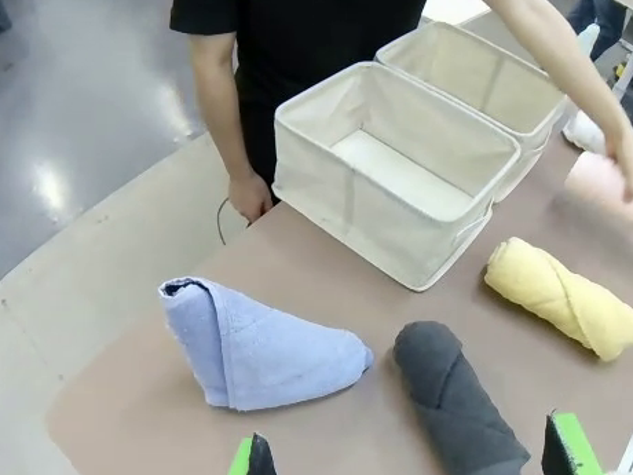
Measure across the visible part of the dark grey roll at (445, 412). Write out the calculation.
Actual size ≈ 7.6 cm
Endpoints: (424, 425), (484, 389)
Size in pixels = sqrt((484 - 424)^2 + (425 - 389)^2) = 70 px
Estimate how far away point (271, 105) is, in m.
0.827
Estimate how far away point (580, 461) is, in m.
0.102
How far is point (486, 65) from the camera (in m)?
0.825
